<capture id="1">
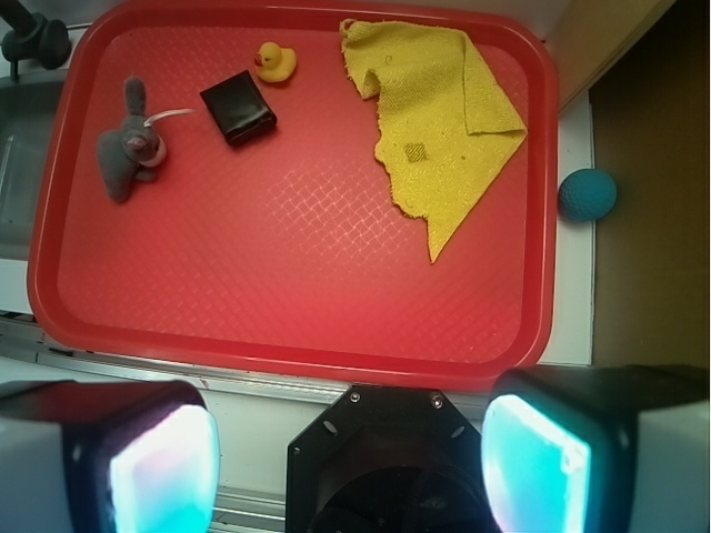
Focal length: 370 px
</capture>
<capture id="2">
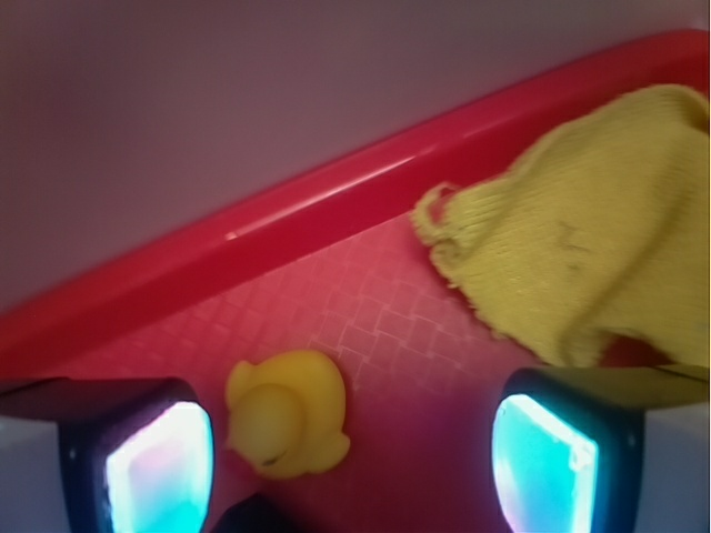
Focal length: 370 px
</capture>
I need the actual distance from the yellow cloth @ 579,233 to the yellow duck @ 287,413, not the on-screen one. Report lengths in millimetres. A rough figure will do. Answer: 101
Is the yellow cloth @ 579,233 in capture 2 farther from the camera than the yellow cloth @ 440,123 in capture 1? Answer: No
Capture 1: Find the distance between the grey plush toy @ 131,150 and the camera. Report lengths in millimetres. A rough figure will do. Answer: 258
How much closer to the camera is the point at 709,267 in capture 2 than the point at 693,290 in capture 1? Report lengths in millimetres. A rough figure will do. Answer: 104
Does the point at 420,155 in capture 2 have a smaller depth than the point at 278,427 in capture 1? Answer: Yes
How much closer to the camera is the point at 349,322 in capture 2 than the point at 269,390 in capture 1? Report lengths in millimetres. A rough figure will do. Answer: 168
